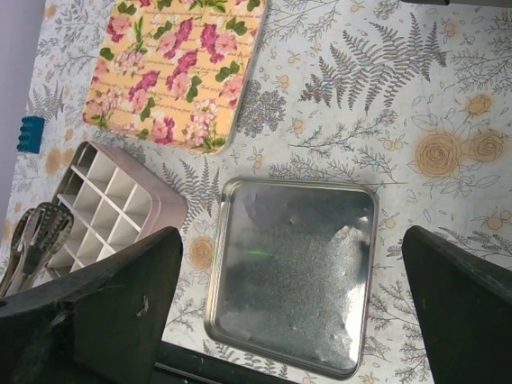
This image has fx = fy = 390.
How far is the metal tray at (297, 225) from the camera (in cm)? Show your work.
Physical size ≈ 18.8 cm
Opposite edges: (279, 361), (304, 182)
Size in the image = √((304 - 279)² + (361 - 182)²) = 181 px
Depth = focal length · physical size / size in the image = 390 · 18.8 / 181 = 40.5 cm
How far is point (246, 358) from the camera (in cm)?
42.3
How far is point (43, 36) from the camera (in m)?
0.724
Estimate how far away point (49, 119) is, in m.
0.675
